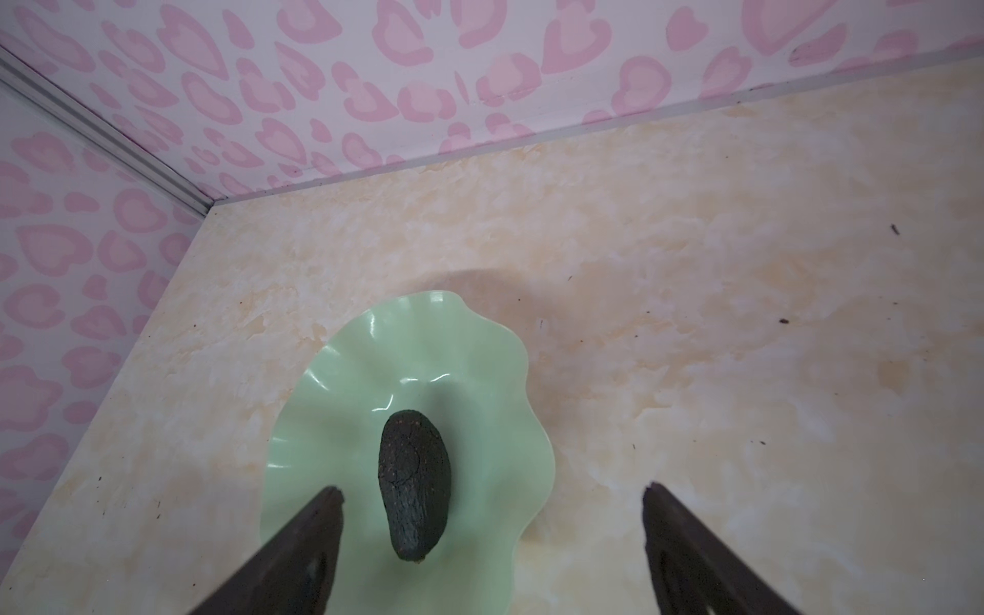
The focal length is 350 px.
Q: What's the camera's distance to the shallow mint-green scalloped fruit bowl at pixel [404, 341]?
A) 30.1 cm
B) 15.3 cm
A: A
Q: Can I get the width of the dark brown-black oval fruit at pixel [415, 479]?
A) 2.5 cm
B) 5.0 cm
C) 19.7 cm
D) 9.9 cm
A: B
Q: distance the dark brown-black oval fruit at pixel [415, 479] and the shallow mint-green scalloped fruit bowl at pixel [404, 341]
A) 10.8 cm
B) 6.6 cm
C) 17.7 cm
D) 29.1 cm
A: A
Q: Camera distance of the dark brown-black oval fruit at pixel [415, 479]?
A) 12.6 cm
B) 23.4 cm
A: B
